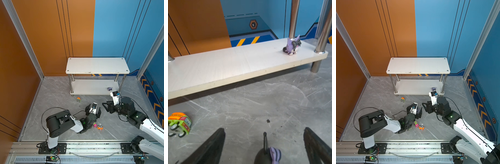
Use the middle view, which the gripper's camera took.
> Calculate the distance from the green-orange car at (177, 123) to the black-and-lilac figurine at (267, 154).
18.5 cm.
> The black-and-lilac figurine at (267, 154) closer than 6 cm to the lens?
No.
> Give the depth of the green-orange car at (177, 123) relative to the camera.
20.2 cm.
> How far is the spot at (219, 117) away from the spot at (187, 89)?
8.7 cm.
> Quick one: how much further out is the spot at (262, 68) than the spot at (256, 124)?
3.6 cm.
